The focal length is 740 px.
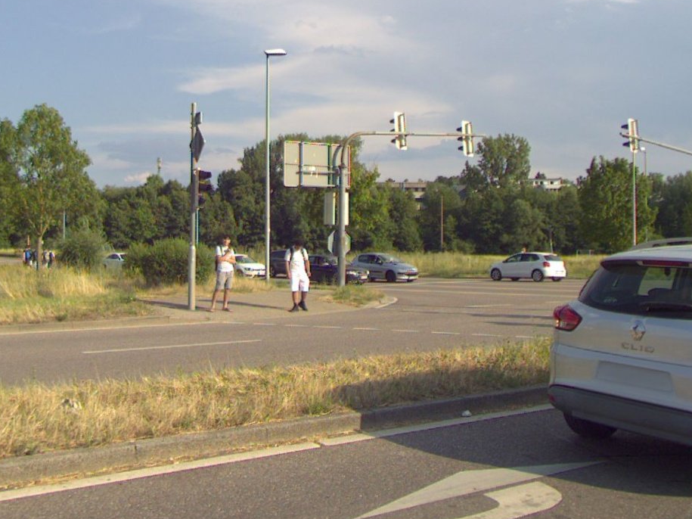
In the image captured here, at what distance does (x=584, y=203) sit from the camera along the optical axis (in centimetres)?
6603

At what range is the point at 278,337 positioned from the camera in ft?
36.9

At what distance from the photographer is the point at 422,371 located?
6966 mm

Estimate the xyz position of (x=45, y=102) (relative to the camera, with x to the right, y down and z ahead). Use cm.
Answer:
(-1540, -776, 3611)

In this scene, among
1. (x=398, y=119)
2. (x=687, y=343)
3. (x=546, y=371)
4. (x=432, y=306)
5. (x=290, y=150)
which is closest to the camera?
(x=687, y=343)

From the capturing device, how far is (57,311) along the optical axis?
1324cm

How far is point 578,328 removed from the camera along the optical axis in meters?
4.86

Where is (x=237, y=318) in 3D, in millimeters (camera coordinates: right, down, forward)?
(-2135, 1109, 14395)

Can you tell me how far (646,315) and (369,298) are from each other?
1545 cm

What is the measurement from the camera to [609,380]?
4635 millimetres

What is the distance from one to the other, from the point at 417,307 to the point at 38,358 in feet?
33.0

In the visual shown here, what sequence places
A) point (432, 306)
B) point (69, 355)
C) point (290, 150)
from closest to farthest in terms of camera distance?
point (69, 355) → point (432, 306) → point (290, 150)

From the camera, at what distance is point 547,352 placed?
498cm

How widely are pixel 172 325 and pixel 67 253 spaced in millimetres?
21651

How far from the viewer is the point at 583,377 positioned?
185 inches

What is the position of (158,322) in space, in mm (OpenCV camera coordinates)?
(-3469, 1135, 13466)

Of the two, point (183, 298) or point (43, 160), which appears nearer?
point (183, 298)

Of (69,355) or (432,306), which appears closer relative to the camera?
(69,355)

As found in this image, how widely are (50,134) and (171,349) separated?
31962 millimetres

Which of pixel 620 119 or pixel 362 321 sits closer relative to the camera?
pixel 362 321

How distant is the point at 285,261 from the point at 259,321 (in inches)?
144

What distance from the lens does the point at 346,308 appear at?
17.1 metres

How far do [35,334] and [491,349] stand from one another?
24.3ft
